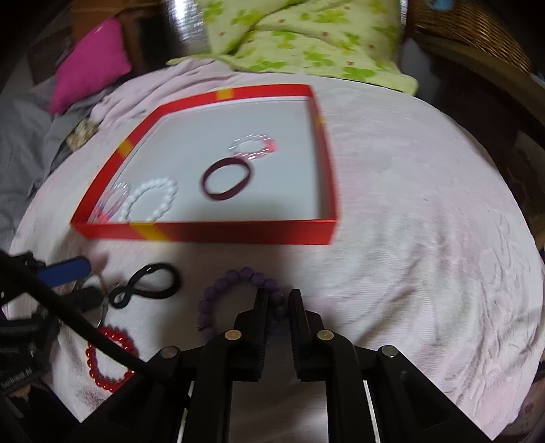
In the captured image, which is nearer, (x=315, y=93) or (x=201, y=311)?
(x=201, y=311)

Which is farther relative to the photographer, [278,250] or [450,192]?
[450,192]

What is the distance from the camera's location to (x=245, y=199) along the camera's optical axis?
17.0 centimetres

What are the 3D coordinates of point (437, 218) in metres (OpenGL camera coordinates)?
(0.162, 0.022, -0.163)

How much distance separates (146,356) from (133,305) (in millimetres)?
42

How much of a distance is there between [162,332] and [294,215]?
0.429 ft

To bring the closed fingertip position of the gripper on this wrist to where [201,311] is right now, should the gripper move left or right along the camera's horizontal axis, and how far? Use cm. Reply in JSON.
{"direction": "left", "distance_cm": 4.9}

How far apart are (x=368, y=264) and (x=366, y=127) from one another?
209mm

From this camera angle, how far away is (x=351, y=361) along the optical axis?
6.3cm

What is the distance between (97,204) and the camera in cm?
18.4

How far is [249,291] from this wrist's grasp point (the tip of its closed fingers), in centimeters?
1.9

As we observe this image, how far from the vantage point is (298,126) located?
22.9 cm

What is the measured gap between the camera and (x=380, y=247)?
146 mm

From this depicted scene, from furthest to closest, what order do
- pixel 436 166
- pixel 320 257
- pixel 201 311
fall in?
pixel 436 166 → pixel 320 257 → pixel 201 311

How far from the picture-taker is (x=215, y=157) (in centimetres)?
20.3

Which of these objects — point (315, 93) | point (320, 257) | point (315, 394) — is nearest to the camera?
point (315, 394)

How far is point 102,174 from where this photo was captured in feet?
0.618

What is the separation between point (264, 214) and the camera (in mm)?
162

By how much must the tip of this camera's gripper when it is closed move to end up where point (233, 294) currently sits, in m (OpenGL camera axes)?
(-0.029, 0.001, -0.003)

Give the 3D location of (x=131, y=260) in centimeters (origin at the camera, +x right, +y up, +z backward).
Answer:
(-12.6, -1.8, -15.0)

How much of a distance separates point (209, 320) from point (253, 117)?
0.826 ft

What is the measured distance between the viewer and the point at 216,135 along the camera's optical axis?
0.229 metres

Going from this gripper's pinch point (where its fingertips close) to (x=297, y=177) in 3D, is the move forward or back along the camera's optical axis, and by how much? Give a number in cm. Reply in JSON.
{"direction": "forward", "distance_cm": 5.2}

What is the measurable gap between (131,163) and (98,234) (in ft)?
0.409

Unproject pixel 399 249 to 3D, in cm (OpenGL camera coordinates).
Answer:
(9.8, -0.7, -14.6)

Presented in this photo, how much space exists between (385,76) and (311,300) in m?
0.619

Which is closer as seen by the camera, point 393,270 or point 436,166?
point 393,270
